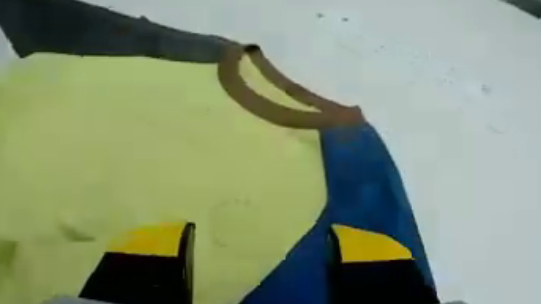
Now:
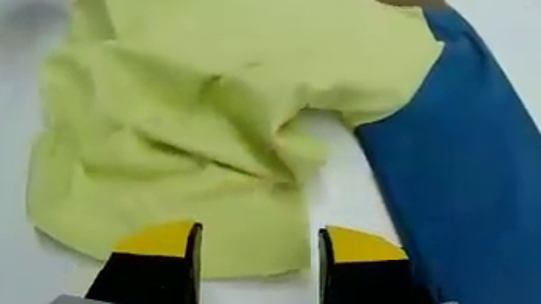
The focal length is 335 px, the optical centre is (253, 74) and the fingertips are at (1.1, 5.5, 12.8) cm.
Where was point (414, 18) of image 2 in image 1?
[307, 147]
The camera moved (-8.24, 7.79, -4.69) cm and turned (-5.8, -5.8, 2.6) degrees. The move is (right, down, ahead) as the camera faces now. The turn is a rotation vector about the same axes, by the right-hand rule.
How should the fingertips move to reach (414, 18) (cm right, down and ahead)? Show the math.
Same point in image 1: (307, 147)
Lens distortion: too large to triangulate
Depth: about 27.3 cm
Right of the camera: about 14.4 cm
Down from the camera: about -5.1 cm
From the fingertips = (right, down, depth) - fingertips = (14.4, -5.1, 27.3) - (1.1, 5.5, 12.8) = (13.3, -10.6, 14.5) cm
Between the fingers? no
